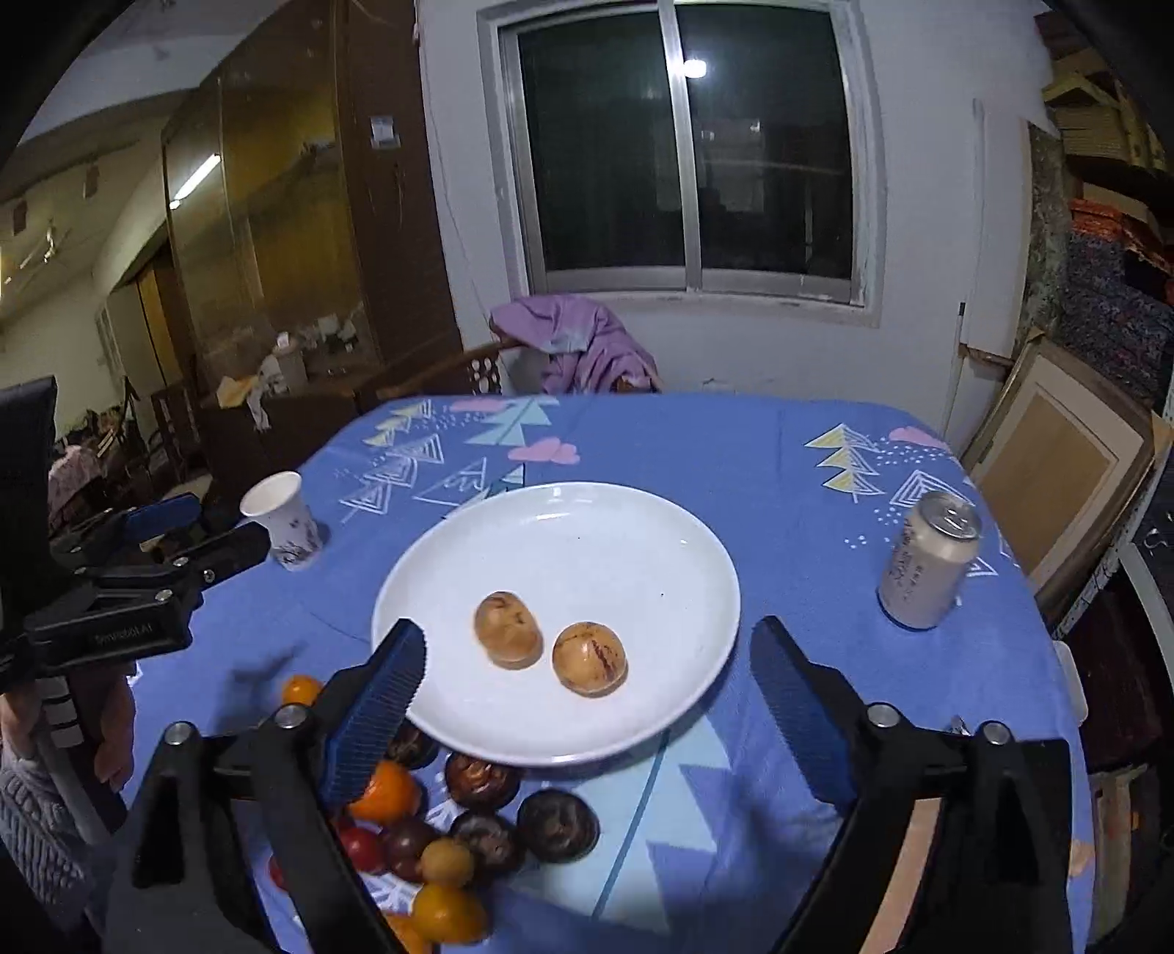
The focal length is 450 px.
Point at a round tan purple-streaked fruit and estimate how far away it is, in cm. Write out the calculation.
Pixel: (588, 660)
Endpoints: (558, 677), (620, 641)
Apparent span = sqrt((620 - 558)**2 + (677 - 641)**2) = 72 px
True span ~ 4.3 cm
Distance from the camera = focal length * true span / apparent span = 450 * 4.3 / 72 = 26.9 cm
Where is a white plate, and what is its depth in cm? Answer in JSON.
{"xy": [609, 555], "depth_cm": 36.8}
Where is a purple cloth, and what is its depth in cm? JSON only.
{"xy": [588, 346], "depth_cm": 107.8}
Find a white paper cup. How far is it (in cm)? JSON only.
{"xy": [275, 501], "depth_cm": 38.3}
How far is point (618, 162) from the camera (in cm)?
114.2
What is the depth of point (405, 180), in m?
1.03
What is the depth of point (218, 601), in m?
0.35
